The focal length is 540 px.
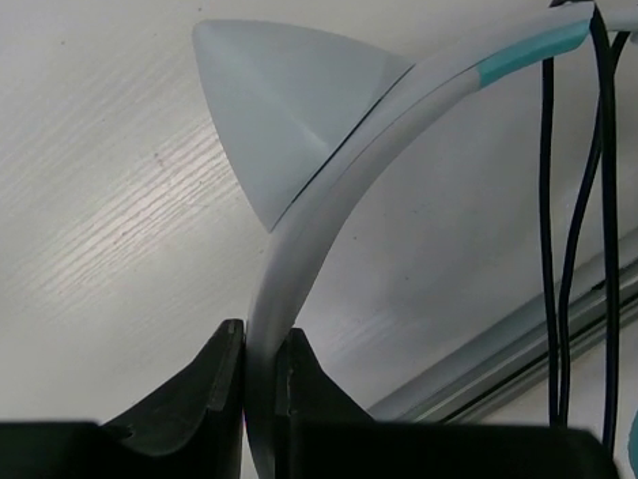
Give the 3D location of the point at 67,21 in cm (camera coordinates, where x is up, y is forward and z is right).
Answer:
(10.9, 26.6, -12.6)

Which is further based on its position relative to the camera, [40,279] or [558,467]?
[40,279]

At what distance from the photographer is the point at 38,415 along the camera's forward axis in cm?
29.9

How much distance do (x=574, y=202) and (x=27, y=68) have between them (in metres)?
0.29

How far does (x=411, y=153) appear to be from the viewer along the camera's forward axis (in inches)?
11.26

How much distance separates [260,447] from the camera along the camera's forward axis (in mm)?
122

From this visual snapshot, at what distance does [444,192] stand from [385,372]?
106 mm

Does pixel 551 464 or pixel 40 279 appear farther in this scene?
pixel 40 279

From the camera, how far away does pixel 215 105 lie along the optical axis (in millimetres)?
127

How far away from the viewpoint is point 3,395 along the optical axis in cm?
29.5

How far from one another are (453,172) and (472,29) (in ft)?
0.23

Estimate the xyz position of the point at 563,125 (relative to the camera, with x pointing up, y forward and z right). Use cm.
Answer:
(5.8, 28.8, 12.6)

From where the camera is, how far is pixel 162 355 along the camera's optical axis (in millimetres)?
297

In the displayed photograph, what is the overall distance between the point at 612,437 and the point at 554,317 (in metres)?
0.08

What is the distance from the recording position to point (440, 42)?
0.28 m

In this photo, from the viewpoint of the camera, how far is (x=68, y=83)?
270 millimetres

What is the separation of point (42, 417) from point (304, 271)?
0.26m

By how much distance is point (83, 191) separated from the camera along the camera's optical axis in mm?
280

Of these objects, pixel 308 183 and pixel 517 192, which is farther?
pixel 517 192

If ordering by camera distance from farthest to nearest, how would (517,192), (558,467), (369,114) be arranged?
1. (517,192)
2. (369,114)
3. (558,467)

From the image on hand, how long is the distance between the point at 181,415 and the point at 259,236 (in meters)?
0.21

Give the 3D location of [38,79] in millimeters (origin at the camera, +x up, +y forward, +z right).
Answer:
(82, 269, -143)

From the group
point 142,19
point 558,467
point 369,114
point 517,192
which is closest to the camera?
point 558,467
